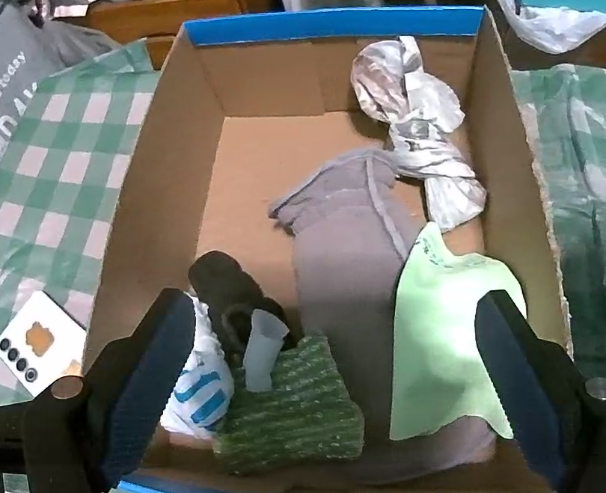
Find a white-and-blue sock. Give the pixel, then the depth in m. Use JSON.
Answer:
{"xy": [201, 387], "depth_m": 0.257}

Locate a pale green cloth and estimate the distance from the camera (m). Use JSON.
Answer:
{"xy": [444, 343], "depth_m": 0.230}

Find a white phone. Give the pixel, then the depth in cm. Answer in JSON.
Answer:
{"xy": [40, 346], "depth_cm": 33.5}

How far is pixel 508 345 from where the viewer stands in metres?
0.092

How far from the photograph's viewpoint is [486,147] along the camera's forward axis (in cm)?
30.0

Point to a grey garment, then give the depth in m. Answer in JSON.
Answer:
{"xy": [351, 253], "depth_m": 0.271}

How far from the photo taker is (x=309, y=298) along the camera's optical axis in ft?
0.898

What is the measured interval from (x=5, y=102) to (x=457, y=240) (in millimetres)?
519

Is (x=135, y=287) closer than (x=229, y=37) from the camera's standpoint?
Yes

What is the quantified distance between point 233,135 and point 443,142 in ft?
0.606

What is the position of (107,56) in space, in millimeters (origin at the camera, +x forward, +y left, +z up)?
(507, 253, 230)

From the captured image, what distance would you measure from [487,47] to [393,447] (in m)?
0.262

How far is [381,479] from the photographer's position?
0.827 feet

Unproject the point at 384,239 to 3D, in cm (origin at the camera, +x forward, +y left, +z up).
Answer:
(27.8, -4.9, 0.4)

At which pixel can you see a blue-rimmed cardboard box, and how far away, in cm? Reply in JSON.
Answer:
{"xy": [336, 23], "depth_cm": 29.2}

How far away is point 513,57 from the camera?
0.594 metres

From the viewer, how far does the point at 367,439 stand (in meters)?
0.252

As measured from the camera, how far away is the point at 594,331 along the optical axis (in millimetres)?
261

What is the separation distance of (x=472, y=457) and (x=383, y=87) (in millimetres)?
258

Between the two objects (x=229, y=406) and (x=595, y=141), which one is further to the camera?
(x=595, y=141)

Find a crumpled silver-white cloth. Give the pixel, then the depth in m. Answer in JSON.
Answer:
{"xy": [411, 124], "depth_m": 0.307}

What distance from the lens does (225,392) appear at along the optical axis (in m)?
0.264

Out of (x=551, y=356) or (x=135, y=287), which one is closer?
(x=551, y=356)
